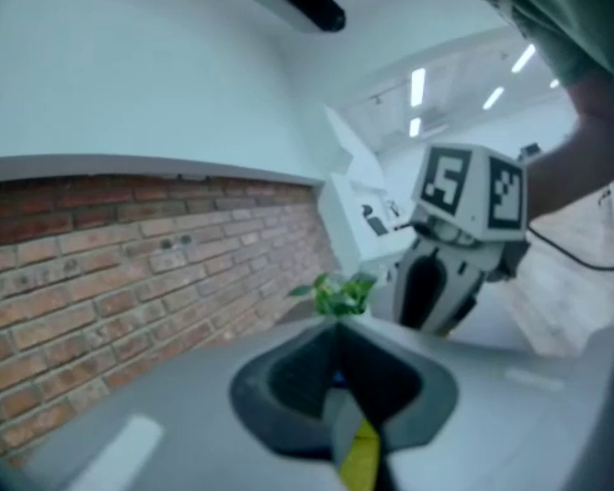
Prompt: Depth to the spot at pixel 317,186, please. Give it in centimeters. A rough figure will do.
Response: Estimated at 142 centimeters.

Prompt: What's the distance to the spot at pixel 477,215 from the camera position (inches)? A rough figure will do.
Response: Roughly 4 inches from the viewpoint.

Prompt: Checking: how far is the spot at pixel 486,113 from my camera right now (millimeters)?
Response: Maybe 3138 millimeters.

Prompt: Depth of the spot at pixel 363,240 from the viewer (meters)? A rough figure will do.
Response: 1.48 meters or so.

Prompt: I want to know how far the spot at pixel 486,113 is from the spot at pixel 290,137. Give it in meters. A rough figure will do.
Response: It comes to 6.27 meters.

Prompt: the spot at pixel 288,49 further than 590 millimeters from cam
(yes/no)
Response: Yes.

